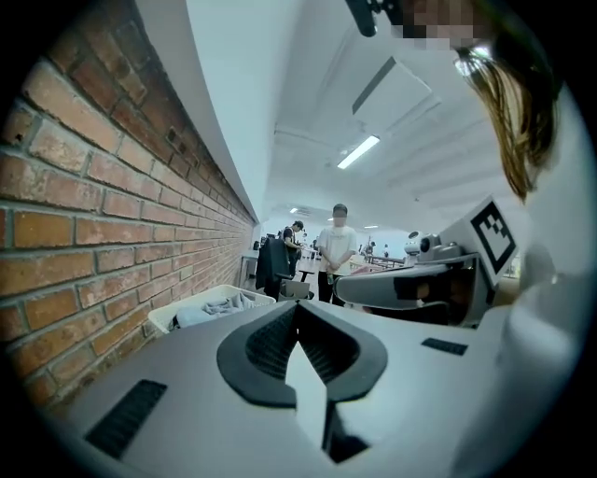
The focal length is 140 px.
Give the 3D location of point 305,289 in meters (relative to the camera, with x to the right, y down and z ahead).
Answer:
(0.045, 0.292, 0.728)

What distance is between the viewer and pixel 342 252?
160.3cm

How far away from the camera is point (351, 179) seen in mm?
3521

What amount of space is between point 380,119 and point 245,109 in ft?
5.888

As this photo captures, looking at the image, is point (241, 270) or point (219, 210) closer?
point (219, 210)

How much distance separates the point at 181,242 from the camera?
46.2 cm

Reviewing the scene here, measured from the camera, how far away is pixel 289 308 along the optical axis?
0.094 m

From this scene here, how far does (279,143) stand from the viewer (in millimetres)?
2465

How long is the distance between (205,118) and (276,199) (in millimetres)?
3196

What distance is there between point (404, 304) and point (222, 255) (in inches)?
47.13

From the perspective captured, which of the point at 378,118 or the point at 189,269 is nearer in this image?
the point at 189,269

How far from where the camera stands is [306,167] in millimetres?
3316

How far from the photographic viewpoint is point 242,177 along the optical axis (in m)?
0.748

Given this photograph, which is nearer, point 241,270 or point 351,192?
point 241,270

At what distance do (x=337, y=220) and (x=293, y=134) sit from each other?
5.234 feet

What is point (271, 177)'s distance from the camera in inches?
128.64

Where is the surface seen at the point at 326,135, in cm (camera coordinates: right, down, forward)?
(51.1, -172.6, 209.1)

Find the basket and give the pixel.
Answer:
(187, 318)
